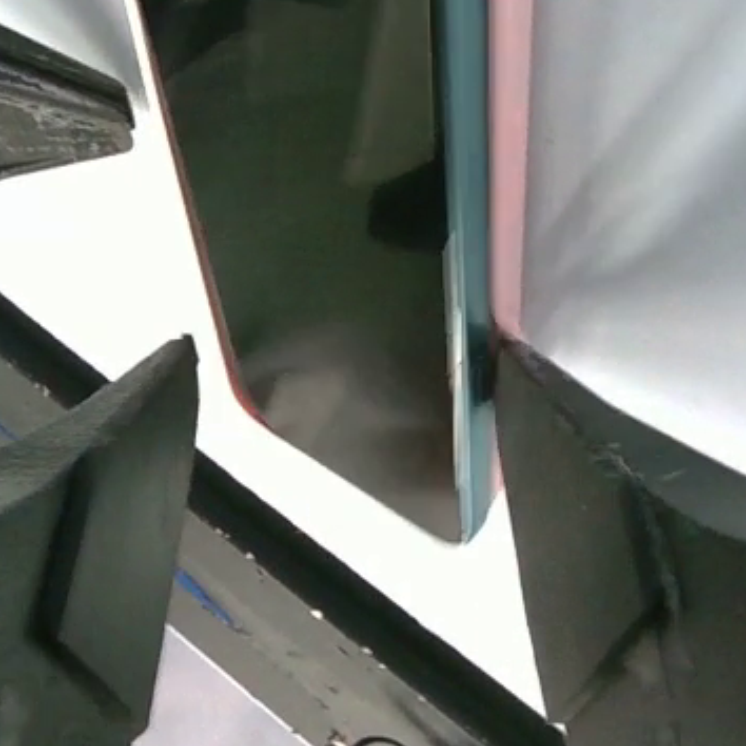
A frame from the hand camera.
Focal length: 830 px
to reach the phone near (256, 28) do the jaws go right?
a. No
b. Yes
a
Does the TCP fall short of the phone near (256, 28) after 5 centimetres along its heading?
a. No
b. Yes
a
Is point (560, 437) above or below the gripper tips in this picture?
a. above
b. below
b
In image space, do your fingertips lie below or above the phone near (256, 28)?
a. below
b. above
a
